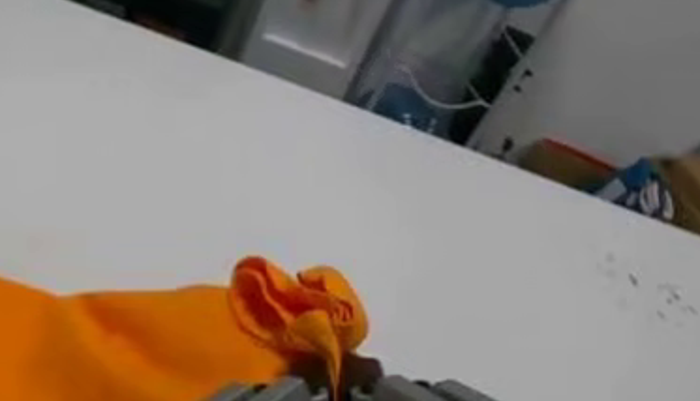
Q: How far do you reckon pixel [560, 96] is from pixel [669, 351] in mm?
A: ~1730 mm.
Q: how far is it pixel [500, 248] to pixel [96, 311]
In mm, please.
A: ~375 mm.
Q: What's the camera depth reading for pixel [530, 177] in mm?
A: ~713 mm.
